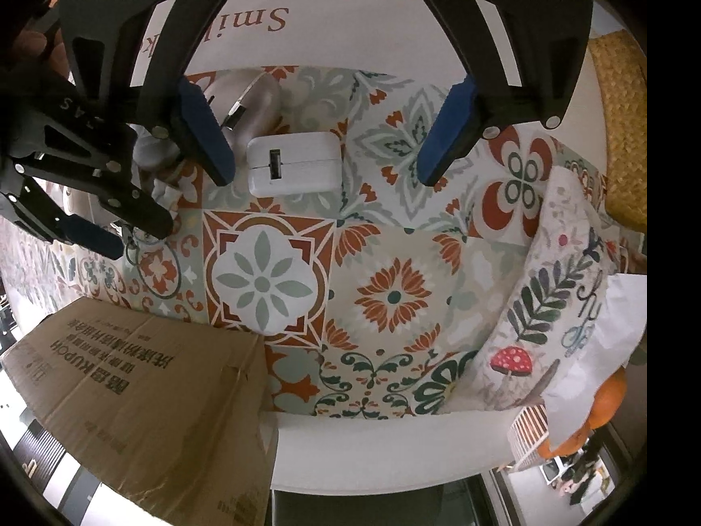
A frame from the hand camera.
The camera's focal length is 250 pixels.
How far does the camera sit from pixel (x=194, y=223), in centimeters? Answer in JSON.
{"answer_cm": 15.6}
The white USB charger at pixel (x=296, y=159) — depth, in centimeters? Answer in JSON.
{"answer_cm": 10.3}
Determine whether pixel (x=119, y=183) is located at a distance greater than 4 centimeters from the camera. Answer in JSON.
{"answer": true}
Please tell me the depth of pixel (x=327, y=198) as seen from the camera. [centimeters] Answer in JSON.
{"answer_cm": 15.0}
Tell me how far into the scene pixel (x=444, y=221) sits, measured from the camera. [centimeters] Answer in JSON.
{"answer_cm": 15.2}
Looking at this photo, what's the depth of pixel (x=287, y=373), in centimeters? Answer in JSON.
{"answer_cm": 19.0}
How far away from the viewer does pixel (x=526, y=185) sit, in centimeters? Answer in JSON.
{"answer_cm": 14.2}
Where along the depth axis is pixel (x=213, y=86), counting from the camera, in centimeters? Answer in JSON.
{"answer_cm": 10.9}
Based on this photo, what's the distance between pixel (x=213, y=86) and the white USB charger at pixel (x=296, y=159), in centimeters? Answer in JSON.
{"answer_cm": 7.5}
